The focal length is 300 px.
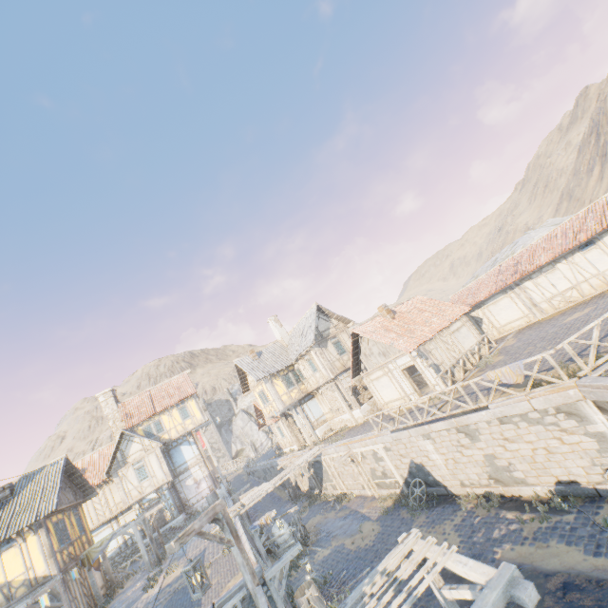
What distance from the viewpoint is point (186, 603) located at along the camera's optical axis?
11109 mm

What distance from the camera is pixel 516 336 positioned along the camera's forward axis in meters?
19.8

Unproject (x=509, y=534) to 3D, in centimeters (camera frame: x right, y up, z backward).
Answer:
(681, -763, -1007)

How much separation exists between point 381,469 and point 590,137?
79730 millimetres

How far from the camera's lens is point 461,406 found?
44.4ft

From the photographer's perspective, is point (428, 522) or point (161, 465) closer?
point (428, 522)

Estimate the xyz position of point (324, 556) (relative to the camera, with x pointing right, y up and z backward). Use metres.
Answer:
(1.05, -12.92, -15.57)

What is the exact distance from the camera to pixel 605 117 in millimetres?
52469

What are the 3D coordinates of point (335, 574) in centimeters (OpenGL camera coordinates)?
(142, -1209, -1359)

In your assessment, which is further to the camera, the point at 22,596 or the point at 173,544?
the point at 22,596

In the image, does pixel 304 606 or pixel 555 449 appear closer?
pixel 555 449

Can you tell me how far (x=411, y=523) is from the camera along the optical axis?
1377 cm

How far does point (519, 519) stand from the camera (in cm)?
1027

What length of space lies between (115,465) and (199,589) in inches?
1086

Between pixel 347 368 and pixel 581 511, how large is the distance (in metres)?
16.4

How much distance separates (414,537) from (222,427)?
2583 inches

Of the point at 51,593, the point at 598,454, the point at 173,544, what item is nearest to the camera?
the point at 173,544

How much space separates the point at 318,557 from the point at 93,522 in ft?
71.9

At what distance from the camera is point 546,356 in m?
9.52

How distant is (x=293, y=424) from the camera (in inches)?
1135

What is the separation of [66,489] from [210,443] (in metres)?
44.4

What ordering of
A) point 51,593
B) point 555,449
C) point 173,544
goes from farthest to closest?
point 51,593 → point 555,449 → point 173,544

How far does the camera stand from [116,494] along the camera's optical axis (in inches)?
1059
